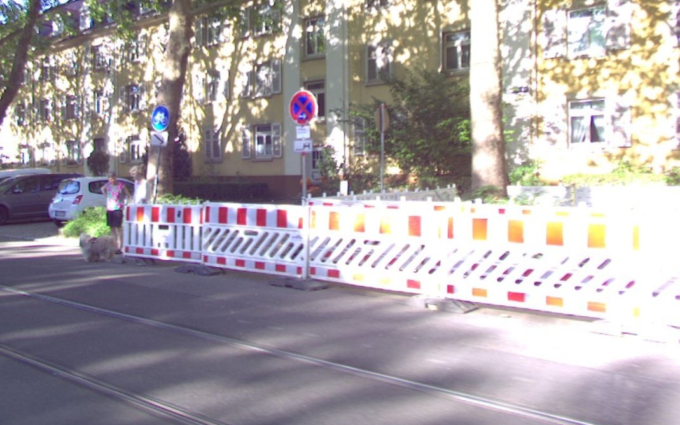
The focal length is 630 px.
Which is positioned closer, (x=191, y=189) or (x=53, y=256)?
(x=53, y=256)

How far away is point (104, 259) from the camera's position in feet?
37.3

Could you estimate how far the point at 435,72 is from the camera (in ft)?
66.4

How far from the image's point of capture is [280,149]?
29.3m

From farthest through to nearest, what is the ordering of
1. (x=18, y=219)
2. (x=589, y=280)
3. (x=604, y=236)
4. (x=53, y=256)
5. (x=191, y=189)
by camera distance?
(x=191, y=189) > (x=18, y=219) > (x=53, y=256) > (x=589, y=280) > (x=604, y=236)

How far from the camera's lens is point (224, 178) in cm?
3174

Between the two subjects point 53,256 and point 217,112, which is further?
point 217,112

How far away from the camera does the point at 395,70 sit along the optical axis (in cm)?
2554

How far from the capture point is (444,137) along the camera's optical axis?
21.0 m

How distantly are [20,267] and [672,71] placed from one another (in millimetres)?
18359

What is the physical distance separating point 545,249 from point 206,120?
26.3m

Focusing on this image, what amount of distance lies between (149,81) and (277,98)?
32.4ft

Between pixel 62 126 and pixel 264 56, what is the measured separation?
61.3 feet

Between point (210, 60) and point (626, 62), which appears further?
point (210, 60)

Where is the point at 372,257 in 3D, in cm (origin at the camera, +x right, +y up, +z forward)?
(47, -66, 967)

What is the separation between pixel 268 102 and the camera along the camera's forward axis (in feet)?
97.5

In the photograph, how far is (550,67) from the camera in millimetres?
21460

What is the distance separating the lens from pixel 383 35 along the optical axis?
25.8m

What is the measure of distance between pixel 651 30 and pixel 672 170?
15.7ft

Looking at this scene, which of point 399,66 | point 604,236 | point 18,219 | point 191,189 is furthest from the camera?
point 191,189

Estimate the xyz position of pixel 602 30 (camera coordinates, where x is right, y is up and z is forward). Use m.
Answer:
(8.34, 5.67, 20.74)

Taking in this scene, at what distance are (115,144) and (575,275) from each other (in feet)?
111

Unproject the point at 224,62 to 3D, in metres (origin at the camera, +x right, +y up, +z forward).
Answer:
(-5.87, 7.39, 31.34)
